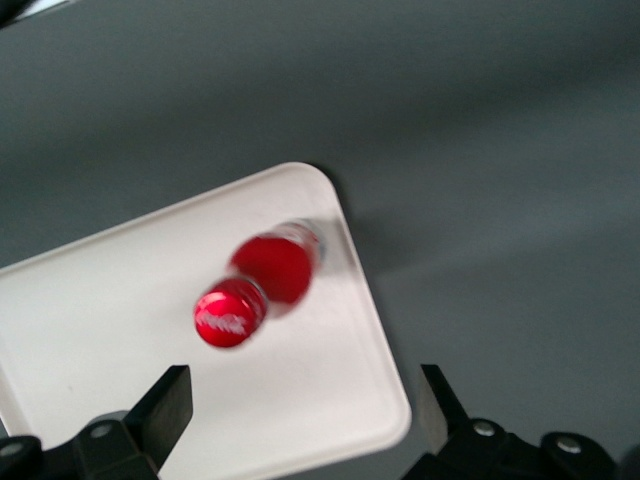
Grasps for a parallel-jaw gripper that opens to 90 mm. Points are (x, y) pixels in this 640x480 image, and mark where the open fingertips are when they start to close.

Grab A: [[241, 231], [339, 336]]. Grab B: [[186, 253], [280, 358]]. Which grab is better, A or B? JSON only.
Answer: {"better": "B", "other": "slips"}

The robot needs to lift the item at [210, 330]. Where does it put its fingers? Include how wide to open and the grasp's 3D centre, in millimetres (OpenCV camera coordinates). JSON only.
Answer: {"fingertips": [[204, 267], [278, 333]], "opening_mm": 54, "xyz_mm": [-45, 33, 209]}

